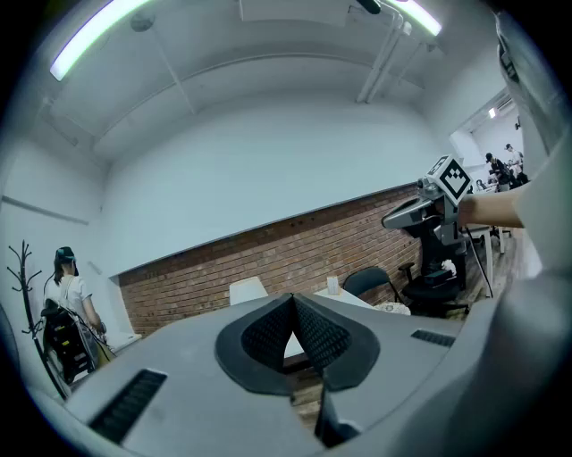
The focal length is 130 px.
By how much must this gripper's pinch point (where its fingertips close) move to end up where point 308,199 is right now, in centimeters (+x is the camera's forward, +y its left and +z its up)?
(96.4, -16.4, 28.7)

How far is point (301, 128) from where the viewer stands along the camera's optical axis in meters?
1.18

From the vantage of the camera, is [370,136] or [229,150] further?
[370,136]

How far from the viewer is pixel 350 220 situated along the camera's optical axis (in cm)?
120.8

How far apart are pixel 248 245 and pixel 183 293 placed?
0.80 metres

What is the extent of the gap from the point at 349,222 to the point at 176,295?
180.6 centimetres

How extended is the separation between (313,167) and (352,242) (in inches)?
30.27

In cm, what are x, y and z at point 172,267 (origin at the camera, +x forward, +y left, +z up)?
(104.8, 110.5, -37.9)

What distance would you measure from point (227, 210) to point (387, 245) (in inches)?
60.53

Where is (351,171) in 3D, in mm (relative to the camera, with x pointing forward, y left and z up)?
(1139, -598, 528)

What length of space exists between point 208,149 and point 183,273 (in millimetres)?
1210

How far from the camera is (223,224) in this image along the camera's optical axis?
3.294 feet

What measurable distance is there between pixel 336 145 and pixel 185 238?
163.0 centimetres

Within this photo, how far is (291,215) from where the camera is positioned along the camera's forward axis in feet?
3.43

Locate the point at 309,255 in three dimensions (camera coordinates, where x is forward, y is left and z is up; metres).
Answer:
(1.139, -0.190, -0.238)

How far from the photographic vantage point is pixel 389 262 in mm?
1157

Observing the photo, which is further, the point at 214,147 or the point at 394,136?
the point at 394,136

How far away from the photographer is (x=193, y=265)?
1.07 metres

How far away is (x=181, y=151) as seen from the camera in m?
1.08

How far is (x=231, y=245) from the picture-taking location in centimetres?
111.9

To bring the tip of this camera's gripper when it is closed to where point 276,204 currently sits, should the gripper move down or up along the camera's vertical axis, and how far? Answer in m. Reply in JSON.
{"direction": "up", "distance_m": 0.238}

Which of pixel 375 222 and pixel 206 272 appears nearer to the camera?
pixel 206 272

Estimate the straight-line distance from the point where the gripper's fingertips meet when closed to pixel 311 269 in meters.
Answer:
1.07

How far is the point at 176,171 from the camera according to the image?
1.04 m

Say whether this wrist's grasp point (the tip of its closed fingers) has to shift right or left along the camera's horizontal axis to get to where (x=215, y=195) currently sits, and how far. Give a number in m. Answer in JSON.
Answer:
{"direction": "left", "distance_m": 0.604}
